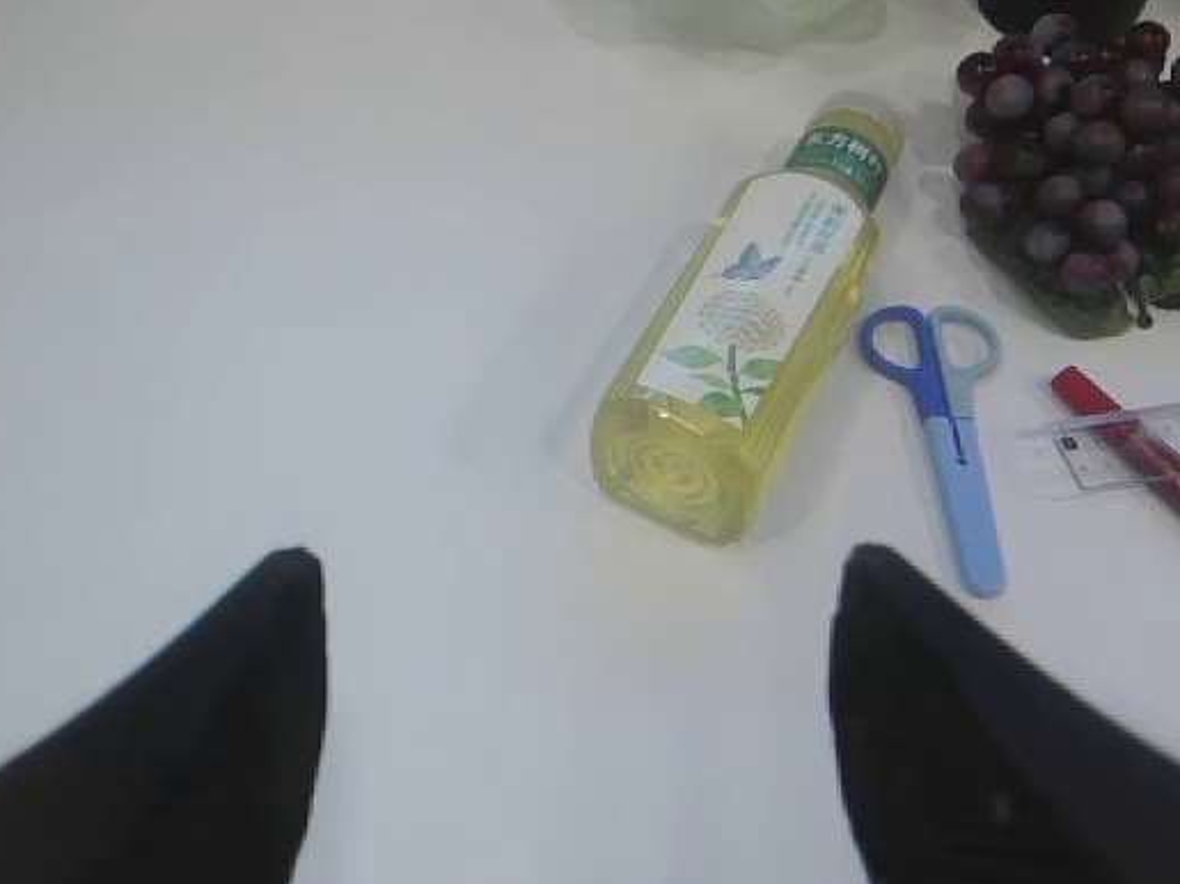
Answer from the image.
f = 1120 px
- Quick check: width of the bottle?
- approximately 6.1 centimetres
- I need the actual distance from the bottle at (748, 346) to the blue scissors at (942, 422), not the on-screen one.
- approximately 10.0 centimetres
